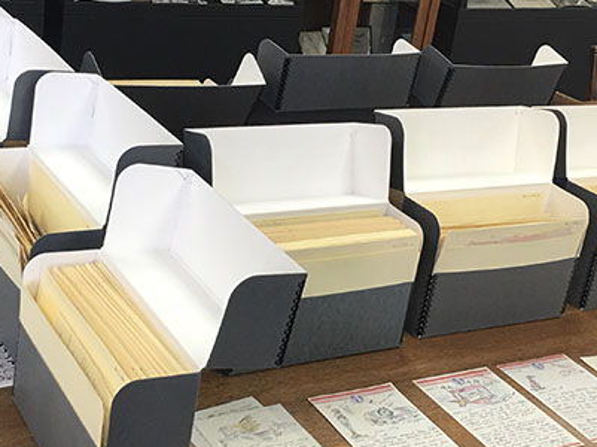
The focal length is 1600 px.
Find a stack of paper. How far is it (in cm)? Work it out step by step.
Position in the image: (106, 328)
Opposite edges: (45, 270), (157, 376)
Size in pixels = √((157 - 45)² + (376 - 270)²) = 154 px
True size ≈ 18.2 cm
Distance = focal length · true size / size in pixels = 1600 · 18.2 / 154 = 189.1 cm
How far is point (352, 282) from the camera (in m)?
2.199
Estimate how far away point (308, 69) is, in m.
2.820
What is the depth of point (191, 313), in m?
1.957
